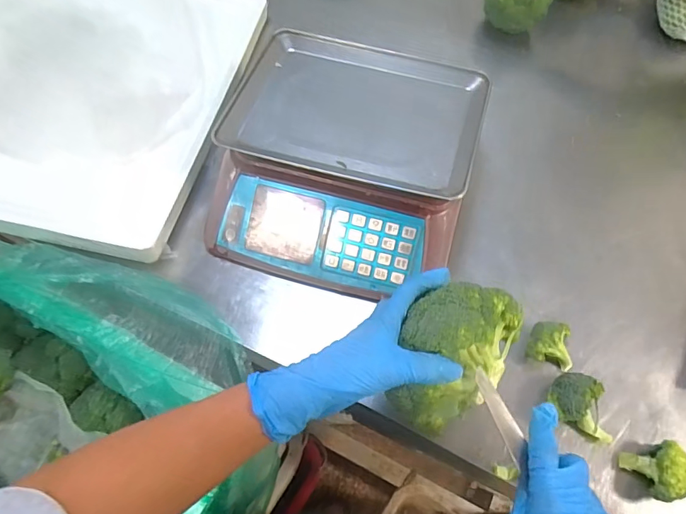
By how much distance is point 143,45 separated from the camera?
72.8cm

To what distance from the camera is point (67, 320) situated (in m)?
0.593

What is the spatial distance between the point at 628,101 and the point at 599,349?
45.8 centimetres

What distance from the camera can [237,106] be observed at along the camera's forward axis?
0.635 metres

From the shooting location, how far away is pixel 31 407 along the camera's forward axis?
28.12 inches

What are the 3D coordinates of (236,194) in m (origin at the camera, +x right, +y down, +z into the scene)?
(-0.138, -0.082, 0.616)

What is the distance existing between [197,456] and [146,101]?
52.5 cm

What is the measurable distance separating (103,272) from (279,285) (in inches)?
8.41

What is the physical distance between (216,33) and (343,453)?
3.186 feet

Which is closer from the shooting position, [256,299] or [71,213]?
[256,299]

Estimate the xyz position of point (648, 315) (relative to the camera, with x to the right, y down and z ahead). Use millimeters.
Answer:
(398, 76, 575)

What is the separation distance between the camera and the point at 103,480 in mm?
317

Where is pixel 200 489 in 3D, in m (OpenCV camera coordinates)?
(-0.105, 0.173, 0.352)

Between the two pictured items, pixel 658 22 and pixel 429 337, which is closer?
pixel 429 337

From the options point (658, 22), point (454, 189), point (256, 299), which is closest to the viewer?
point (454, 189)

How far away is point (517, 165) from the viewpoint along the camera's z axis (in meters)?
0.680

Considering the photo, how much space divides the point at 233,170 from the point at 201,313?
19.3 centimetres

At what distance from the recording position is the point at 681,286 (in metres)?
0.589

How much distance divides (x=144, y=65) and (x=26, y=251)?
12.22 inches

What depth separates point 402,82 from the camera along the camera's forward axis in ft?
2.151

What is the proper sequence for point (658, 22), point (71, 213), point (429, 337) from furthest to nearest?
point (658, 22), point (71, 213), point (429, 337)

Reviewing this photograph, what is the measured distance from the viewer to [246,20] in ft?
2.716

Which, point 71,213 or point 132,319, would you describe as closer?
point 132,319
